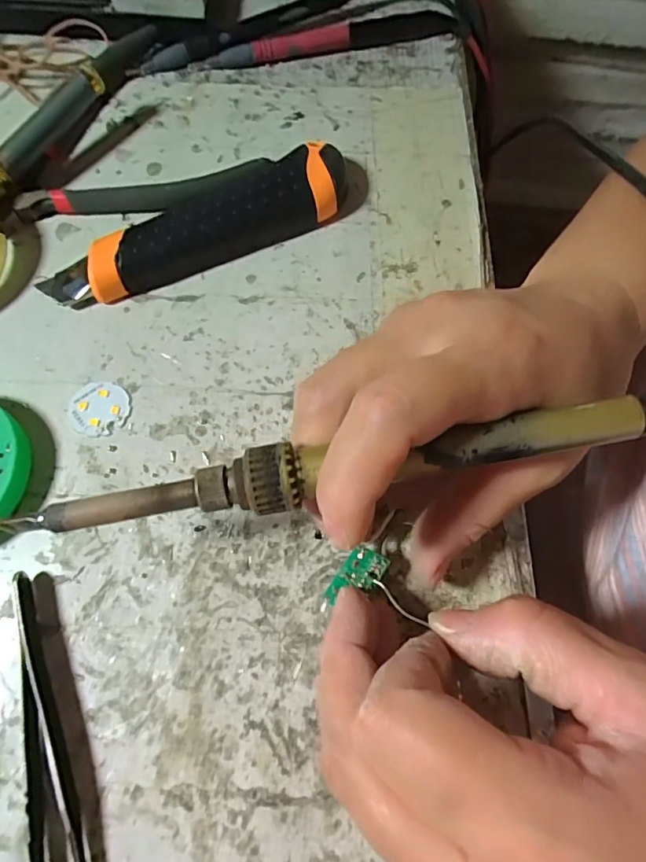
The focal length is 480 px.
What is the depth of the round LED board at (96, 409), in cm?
20.1
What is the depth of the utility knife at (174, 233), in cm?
22.6
